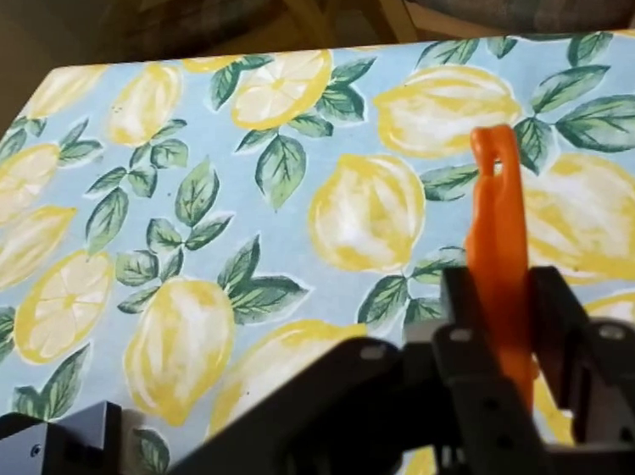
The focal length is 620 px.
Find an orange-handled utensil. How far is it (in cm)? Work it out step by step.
Location: (500, 236)
Edges: (469, 271), (528, 267)
Span in the image = √((528 - 469)² + (271 - 267)²) = 59 px
True span ≈ 1.6 cm
Distance = focal length · true span / span in the image = 620 · 1.6 / 59 = 16.8 cm
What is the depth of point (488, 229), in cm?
16.6
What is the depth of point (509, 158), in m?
0.170
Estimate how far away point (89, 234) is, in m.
0.416
